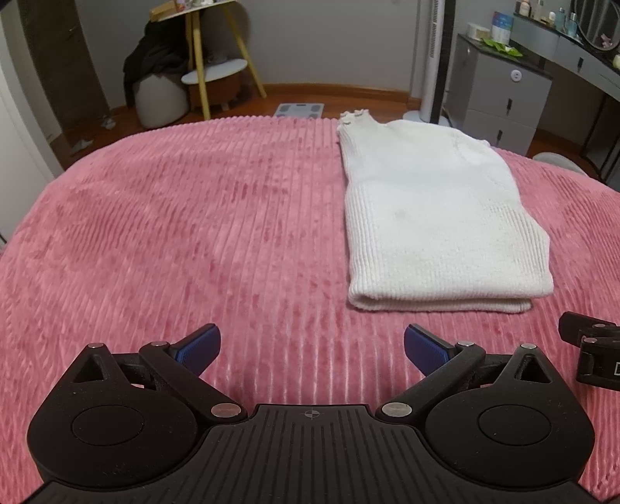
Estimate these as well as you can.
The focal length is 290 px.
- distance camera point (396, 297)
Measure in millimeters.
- It's about 228 mm away.
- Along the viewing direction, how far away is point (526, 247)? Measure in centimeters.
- 22.1 cm or so.
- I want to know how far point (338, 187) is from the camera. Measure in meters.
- The camera is 0.347 m from point (338, 187).
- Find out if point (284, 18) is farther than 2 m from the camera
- Nope.
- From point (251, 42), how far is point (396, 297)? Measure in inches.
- Roughly 71.0 in.
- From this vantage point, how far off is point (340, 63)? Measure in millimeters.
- Roughly 1431 mm.
